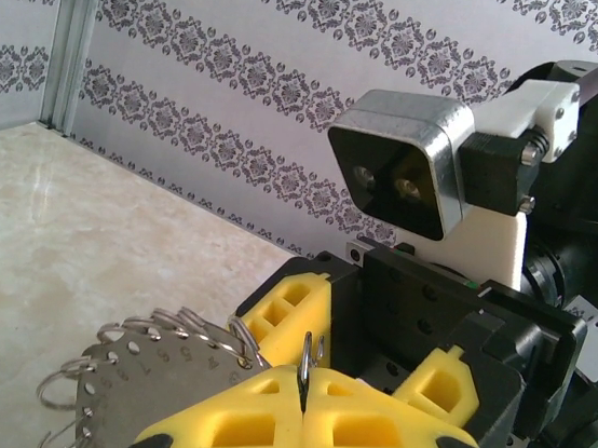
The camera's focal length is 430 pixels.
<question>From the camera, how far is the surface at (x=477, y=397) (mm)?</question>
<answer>The camera is 114mm from the surface at (x=477, y=397).</answer>
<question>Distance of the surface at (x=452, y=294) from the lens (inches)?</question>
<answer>Roughly 5.9in.</answer>
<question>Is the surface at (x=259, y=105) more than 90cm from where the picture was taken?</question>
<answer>nope</answer>
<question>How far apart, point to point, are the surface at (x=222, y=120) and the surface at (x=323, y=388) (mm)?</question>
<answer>approx 668mm</answer>
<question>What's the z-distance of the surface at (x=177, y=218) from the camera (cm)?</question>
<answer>60.9cm.</answer>
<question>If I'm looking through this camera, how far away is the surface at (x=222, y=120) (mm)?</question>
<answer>Around 704mm.</answer>
